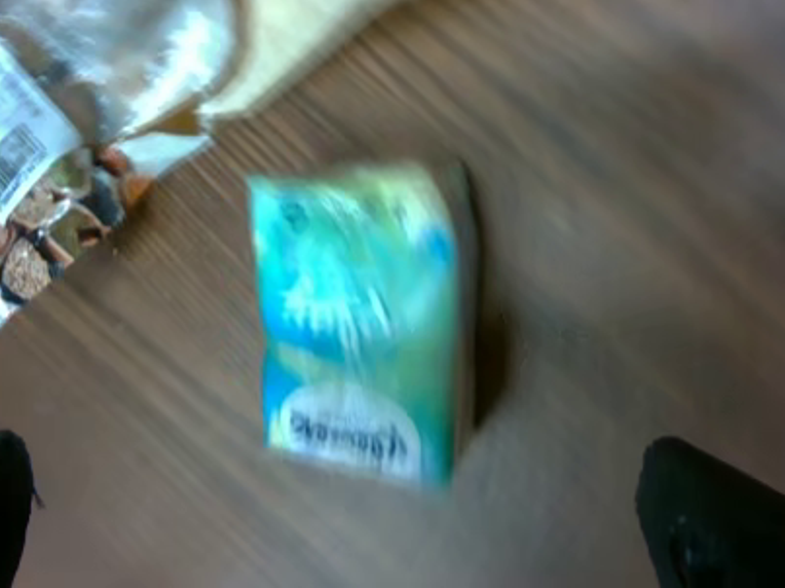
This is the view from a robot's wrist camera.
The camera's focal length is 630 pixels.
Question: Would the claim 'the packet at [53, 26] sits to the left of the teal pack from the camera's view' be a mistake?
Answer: no

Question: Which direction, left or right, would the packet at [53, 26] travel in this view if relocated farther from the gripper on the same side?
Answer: left

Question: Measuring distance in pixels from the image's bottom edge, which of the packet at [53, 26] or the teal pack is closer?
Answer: the teal pack

